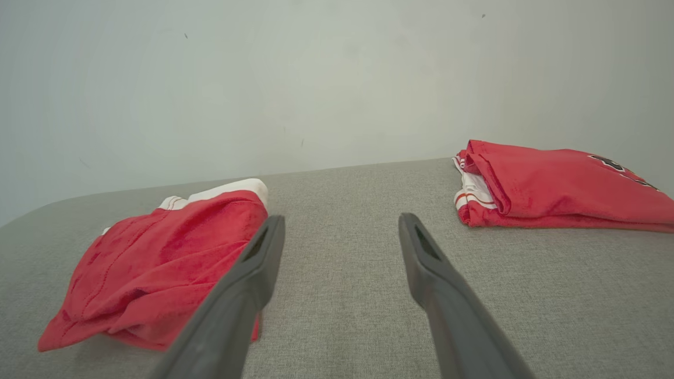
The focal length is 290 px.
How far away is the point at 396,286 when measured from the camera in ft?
0.76

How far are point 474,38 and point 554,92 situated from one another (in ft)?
0.67

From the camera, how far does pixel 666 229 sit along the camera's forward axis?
24.5 cm

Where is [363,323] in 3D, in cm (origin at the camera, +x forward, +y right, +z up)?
(20.7, 1.9, -10.2)

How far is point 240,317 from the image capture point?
0.07m

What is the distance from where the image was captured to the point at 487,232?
275mm

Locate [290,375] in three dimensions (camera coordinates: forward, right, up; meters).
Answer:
(0.182, -0.032, -0.125)

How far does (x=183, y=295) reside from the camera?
20.1 centimetres

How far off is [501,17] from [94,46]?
0.82 metres

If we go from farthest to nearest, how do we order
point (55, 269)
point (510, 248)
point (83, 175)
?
point (83, 175), point (55, 269), point (510, 248)

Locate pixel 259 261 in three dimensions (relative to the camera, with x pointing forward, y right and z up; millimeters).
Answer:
(87, -24, -22)

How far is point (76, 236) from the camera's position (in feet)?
1.27

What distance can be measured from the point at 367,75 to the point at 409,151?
0.18 meters

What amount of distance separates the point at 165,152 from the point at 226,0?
369mm

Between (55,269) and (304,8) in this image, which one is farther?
(304,8)

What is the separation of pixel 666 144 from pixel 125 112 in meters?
1.23

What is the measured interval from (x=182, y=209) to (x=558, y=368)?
0.32 meters

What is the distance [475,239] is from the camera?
0.27m

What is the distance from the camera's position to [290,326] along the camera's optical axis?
0.21m

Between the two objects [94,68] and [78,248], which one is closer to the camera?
[78,248]

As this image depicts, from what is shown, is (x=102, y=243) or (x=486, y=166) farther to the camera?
(x=486, y=166)

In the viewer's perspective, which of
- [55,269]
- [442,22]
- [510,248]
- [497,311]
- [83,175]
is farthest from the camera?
[83,175]

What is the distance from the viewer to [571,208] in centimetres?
25.8
